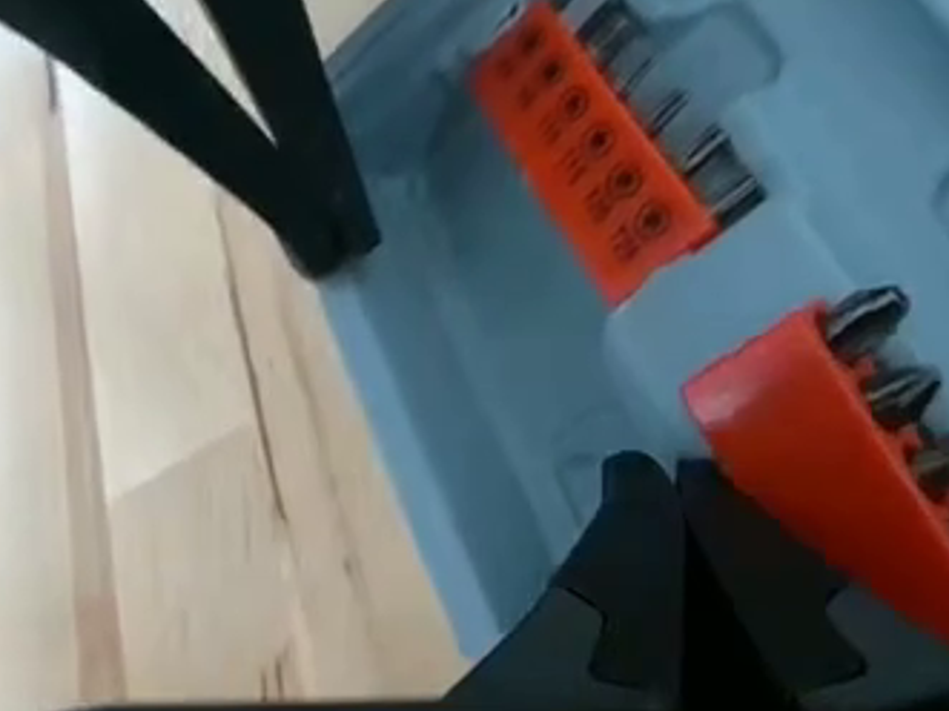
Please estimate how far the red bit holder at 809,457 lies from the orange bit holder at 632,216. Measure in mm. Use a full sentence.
Measured in 3D, the distance from the red bit holder at 809,457 to the orange bit holder at 632,216 is 44 mm.

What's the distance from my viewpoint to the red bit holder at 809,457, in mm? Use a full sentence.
In camera coordinates, the red bit holder at 809,457 has a depth of 100 mm.

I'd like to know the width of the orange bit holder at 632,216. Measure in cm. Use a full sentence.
The width across the orange bit holder at 632,216 works out to 2 cm.

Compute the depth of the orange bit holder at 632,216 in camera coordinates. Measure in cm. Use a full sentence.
The depth of the orange bit holder at 632,216 is 13 cm.

